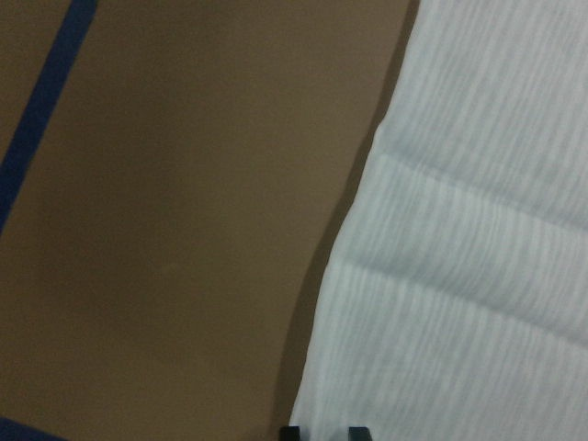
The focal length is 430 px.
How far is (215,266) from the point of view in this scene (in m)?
0.162

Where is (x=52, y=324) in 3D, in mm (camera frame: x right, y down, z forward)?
(-89, 38, 157)

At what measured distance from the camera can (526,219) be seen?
0.563 feet

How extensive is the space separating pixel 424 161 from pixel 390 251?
0.039 m

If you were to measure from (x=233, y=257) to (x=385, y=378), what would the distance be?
0.073m

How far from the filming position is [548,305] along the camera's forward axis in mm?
168

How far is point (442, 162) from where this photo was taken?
6.68 inches

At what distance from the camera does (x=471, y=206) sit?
0.169 m

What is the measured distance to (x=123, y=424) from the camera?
0.158 m

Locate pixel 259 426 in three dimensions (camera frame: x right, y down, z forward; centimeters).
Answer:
(-1.3, 7.7, 16.1)

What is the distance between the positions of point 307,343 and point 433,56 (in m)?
0.123

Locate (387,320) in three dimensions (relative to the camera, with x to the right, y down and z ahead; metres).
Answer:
(0.035, 0.037, 0.163)

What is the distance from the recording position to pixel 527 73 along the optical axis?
0.173 m

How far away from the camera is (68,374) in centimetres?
15.7

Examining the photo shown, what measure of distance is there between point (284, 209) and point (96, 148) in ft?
0.243

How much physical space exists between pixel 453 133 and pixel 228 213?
0.094 m

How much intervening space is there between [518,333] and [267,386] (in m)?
0.100

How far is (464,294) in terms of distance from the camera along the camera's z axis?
0.166 meters
